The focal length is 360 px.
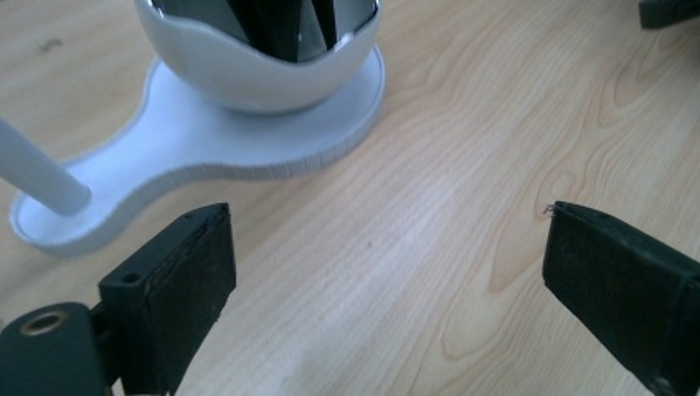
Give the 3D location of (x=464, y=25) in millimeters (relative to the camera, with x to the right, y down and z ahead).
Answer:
(99, -150, 308)

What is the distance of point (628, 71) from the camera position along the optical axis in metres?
0.28

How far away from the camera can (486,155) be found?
0.23m

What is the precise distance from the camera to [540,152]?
9.29 inches

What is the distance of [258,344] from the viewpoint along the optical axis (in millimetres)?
173

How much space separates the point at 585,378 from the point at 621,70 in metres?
0.24

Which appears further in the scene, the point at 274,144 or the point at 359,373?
the point at 274,144

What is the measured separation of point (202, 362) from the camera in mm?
168

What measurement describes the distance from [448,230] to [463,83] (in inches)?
4.99

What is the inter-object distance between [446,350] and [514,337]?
1.37 inches

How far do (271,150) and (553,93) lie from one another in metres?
0.21

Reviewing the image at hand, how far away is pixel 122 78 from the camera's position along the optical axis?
10.63 inches

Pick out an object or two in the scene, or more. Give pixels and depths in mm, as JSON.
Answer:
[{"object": "white stand", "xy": [248, 141], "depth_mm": 222}]

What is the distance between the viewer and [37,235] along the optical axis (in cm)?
18.8

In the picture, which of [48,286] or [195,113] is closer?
[48,286]

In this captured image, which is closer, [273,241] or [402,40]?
[273,241]

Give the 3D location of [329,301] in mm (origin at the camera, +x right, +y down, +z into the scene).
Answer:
(-11, 53, 184)

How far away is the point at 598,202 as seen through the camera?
216mm
